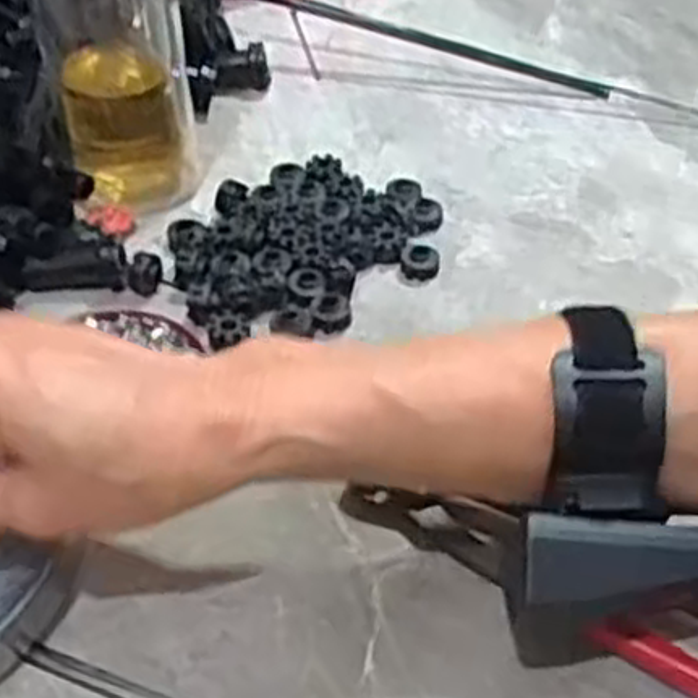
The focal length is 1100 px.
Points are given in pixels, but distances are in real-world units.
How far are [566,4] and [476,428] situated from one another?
1.532 ft

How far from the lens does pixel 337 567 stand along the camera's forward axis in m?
0.42

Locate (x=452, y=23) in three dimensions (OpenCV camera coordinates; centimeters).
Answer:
(6.8, -20.7, 72.6)

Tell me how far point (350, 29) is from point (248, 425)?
39.9cm

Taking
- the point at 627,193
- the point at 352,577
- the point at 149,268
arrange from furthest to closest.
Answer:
the point at 627,193
the point at 149,268
the point at 352,577

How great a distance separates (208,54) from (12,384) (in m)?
0.34

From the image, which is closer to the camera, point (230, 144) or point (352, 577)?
point (352, 577)

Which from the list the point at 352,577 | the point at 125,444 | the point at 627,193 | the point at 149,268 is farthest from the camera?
the point at 627,193

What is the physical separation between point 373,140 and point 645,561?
34.8 cm

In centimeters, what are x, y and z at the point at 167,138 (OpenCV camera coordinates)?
(-9.2, -10.7, 59.2)

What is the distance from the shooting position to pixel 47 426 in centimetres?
33.9

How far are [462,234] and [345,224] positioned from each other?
0.193 feet

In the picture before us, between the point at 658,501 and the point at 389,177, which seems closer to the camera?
the point at 658,501

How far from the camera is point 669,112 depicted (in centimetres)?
63.5

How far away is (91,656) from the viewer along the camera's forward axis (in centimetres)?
38.9

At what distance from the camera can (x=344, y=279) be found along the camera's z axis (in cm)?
52.0

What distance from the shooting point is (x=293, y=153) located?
0.61 metres

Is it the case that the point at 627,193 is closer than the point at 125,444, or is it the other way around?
the point at 125,444

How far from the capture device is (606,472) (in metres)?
0.34

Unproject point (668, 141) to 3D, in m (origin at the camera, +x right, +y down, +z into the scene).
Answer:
(0.179, -0.116, 0.617)

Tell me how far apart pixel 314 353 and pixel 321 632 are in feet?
0.35

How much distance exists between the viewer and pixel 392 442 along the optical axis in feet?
1.14

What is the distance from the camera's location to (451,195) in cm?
58.3
